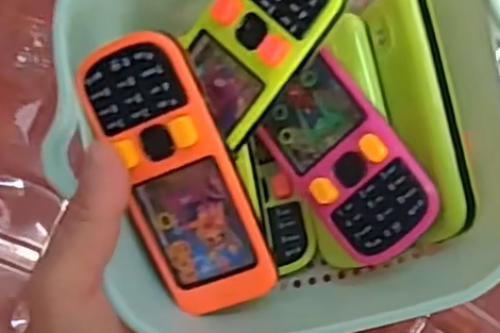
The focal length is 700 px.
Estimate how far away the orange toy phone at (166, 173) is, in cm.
26.2
